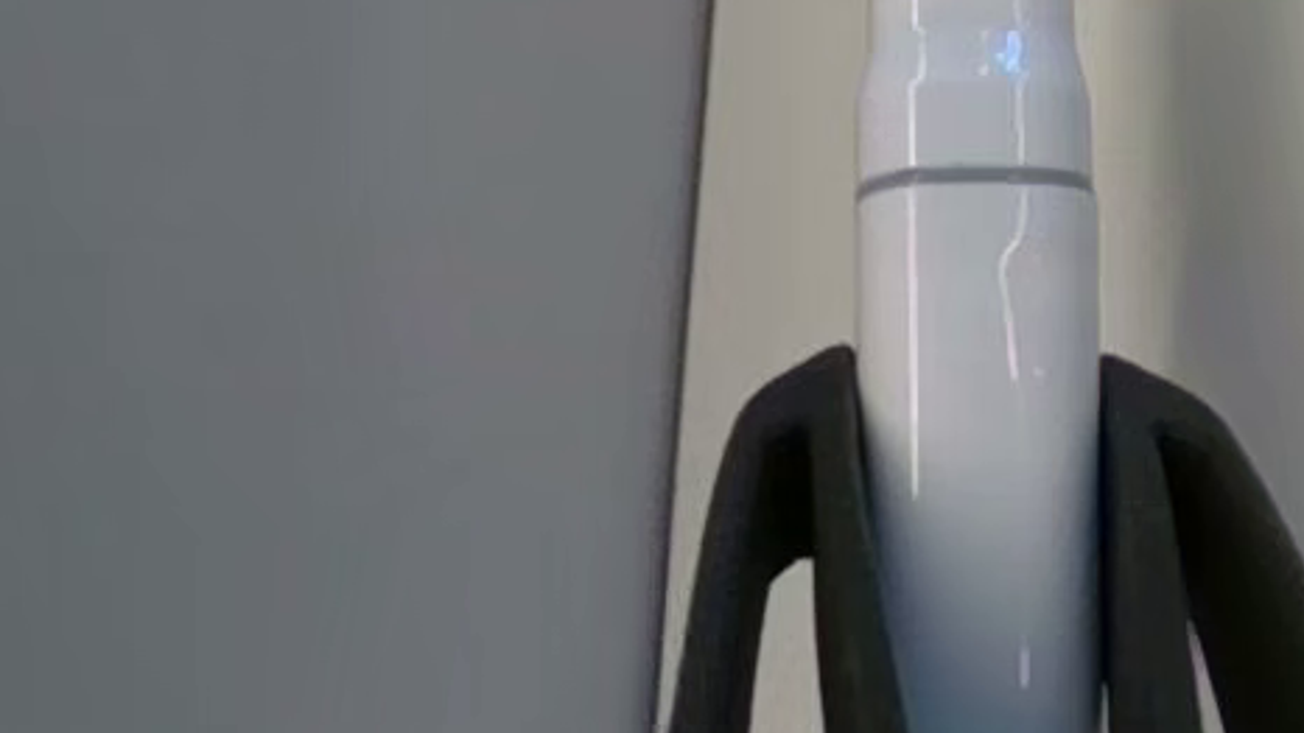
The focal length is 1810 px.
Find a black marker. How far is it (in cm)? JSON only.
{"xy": [975, 398], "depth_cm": 11.0}
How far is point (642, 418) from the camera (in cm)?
22.5
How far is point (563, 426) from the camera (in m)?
0.217
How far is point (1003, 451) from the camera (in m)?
0.110
